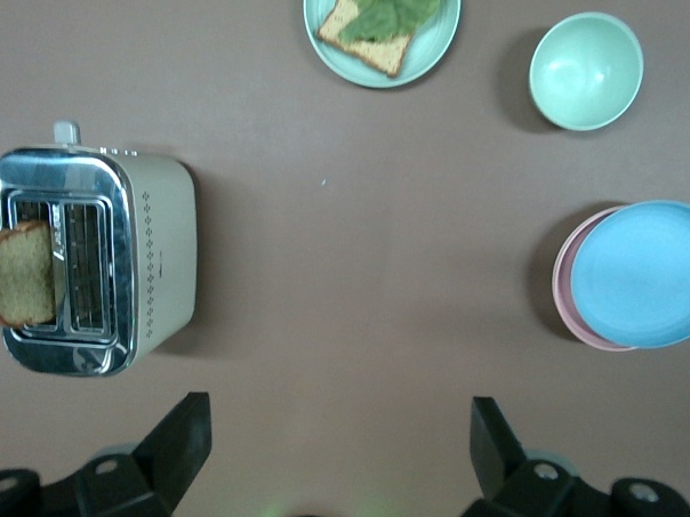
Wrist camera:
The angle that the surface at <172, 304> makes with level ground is 89°.
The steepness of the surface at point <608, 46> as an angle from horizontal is 38°.
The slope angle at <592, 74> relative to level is 18°.
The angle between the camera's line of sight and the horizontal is 79°.
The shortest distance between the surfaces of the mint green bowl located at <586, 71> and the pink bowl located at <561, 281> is 4.3 inches.
